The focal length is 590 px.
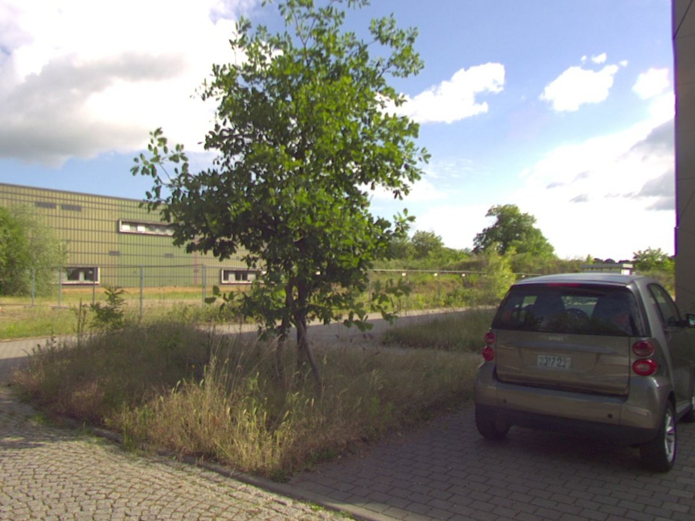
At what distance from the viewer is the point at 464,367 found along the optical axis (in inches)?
313

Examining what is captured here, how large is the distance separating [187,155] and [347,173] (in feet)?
6.99

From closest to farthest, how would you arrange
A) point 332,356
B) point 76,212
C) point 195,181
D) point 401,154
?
point 195,181
point 401,154
point 332,356
point 76,212

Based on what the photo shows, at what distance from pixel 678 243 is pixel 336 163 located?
40.6 ft

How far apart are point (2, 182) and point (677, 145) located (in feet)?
178

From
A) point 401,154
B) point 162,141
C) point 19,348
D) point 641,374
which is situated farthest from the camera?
point 19,348

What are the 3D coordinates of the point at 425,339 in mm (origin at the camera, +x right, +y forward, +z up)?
(1546, 12085, -1547)

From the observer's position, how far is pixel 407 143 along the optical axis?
6.84m

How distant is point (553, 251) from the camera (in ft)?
266

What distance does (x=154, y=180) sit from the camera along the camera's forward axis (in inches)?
253

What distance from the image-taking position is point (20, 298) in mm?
37212

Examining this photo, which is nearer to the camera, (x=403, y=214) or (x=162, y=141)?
(x=162, y=141)

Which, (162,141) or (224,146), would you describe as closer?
(162,141)

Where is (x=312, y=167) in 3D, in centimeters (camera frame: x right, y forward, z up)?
(-43, 693, 107)

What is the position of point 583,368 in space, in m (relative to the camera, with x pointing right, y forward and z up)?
(1.93, 5.08, -0.86)

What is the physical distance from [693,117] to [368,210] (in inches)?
478

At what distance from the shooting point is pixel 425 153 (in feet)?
25.4

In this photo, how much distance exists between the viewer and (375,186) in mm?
8306

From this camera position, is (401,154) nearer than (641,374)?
No

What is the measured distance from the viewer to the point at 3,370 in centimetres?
942

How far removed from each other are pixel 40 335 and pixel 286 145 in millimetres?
10719

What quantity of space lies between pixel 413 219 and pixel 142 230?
203ft

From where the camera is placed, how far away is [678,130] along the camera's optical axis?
1643 cm
